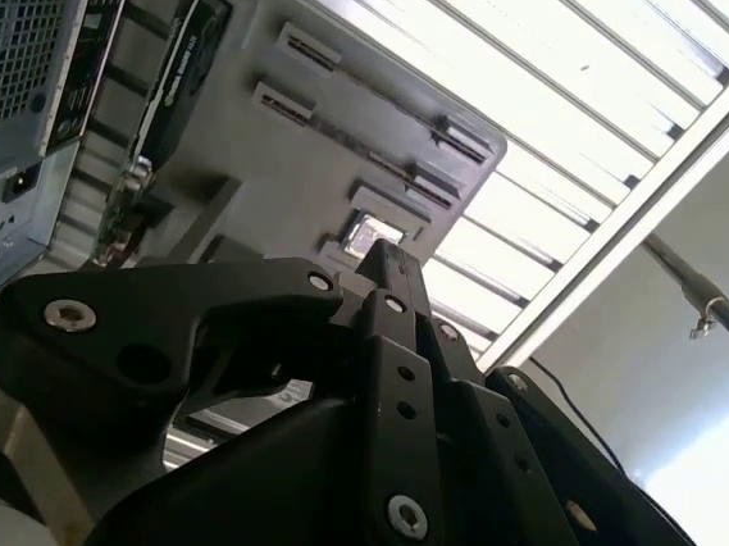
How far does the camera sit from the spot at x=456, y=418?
The spot at x=456, y=418 has a depth from the camera of 94 millimetres.
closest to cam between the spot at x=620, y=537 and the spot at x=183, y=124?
Of the spot at x=620, y=537 and the spot at x=183, y=124, the one in front from the camera's view is the spot at x=620, y=537.
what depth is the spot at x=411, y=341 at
The camera is separated from the spot at x=411, y=341 by 107 millimetres.
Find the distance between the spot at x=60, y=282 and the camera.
The spot at x=60, y=282 appears at a camera distance of 76 millimetres.
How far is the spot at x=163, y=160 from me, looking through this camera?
The camera is separated from the spot at x=163, y=160 by 287 millimetres.
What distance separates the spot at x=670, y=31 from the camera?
The estimated depth of the spot at x=670, y=31 from the camera is 303 millimetres.
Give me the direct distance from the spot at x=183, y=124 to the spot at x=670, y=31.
The distance separating the spot at x=183, y=124 and the spot at x=670, y=31 is roughly 296 millimetres.
